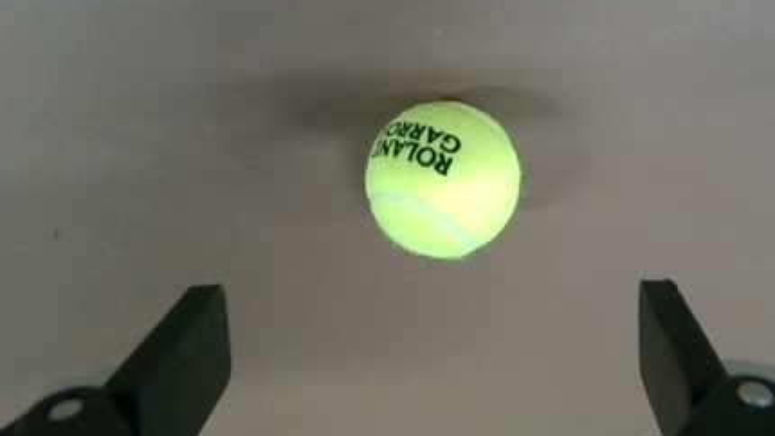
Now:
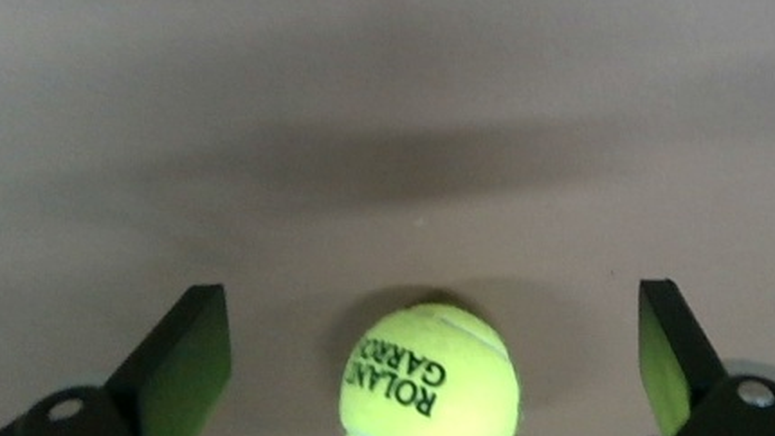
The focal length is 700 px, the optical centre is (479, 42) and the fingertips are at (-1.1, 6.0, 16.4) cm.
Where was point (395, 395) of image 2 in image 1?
[417, 158]
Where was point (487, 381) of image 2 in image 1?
[496, 153]
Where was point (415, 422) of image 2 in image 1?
[433, 179]
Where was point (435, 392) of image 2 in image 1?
[451, 157]
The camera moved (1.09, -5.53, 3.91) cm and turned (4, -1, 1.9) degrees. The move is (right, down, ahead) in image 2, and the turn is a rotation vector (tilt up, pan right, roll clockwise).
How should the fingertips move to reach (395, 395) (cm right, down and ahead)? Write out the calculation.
In image 1: (417, 158)
Lens distortion: small
With the camera's turn undone = (417, 158) rotated by (-4, 1, -1.9) degrees = (433, 211)
Shift in y = 211 - 395 = -184 px
Pixels from centre = 211 - 42 = 169 px
Depth = (focal length * move down - pixels from centre * move ahead) / shift = (700 * (-5.53) - 169 * 3.91) / (-184) = (-3871 - 660.79) / (-184) = -4531.79 / (-184) = 24.6 cm
Right of the camera = (x - centre x) * depth / focal length = (395 - 479) * 24.6 / 700 = -3.0 cm
Down from the camera = (y - centre y) * depth / focal length = (395 - 42) * 24.6 / 700 = 12.4 cm
From the fingertips = (right, down, depth) - fingertips = (-3.0, 12.4, 24.6) - (-1.1, 6.0, 16.4) = (-1.9, 6.4, 8.2) cm
Would the fingertips close on that exact spot? no
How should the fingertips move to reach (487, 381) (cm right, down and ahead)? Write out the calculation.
In image 1: (496, 153)
Lens distortion: small
With the camera's turn undone = (496, 153) rotated by (-4, 1, -1.9) degrees = (513, 203)
Shift in y = 203 - 381 = -178 px
Pixels from centre = 203 - 42 = 161 px
Depth = (focal length * move down - pixels from centre * move ahead) / shift = (700 * (-5.53) - 161 * 3.91) / (-178) = (-3871 - 629.51) / (-178) = -4500.51 / (-178) = 25.3 cm
Right of the camera = (x - centre x) * depth / focal length = (487 - 479) * 25.3 / 700 = 0.3 cm
Down from the camera = (y - centre y) * depth / focal length = (381 - 42) * 25.3 / 700 = 12.3 cm
From the fingertips = (right, down, depth) - fingertips = (0.3, 12.3, 25.3) - (-1.1, 6.0, 16.4) = (1.4, 6.3, 8.9) cm
Would the fingertips close on that exact spot? no
